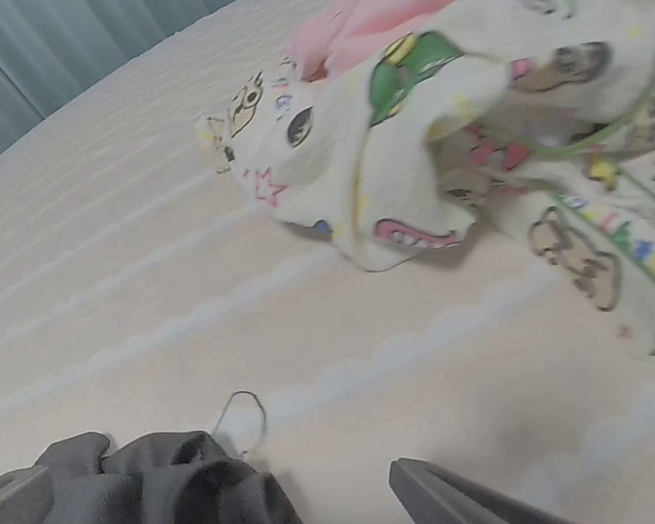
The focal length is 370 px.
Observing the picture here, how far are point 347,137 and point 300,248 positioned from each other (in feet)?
0.285

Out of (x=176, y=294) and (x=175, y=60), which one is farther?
(x=175, y=60)

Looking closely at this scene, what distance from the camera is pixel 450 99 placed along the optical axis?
11.7 centimetres

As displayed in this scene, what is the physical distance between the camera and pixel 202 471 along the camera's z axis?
0.394 ft

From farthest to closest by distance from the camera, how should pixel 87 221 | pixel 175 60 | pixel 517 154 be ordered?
pixel 175 60
pixel 87 221
pixel 517 154

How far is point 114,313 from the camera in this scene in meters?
0.235

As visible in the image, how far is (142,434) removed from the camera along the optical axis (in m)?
0.168

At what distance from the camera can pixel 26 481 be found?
5.6 cm

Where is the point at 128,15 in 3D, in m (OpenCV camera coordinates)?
(-0.663, -0.935, 1.090)

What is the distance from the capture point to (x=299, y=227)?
0.791 ft

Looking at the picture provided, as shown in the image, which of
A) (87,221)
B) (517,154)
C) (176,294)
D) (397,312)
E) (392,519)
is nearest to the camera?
(392,519)

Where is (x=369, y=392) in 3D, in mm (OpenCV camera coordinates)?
(20, 57, 162)

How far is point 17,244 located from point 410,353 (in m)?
0.485

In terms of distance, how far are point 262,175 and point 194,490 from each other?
15.6cm

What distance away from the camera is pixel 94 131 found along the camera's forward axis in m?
0.568

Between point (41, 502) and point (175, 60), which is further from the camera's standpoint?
point (175, 60)

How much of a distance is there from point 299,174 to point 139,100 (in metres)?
0.556

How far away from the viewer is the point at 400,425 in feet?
0.491

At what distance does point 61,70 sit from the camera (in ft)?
3.572

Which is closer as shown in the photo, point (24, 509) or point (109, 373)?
point (24, 509)

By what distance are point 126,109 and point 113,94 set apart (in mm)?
215

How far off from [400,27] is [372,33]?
1.4 cm

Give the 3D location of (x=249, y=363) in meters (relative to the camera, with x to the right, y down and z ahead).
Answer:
(-0.039, 0.053, 0.185)
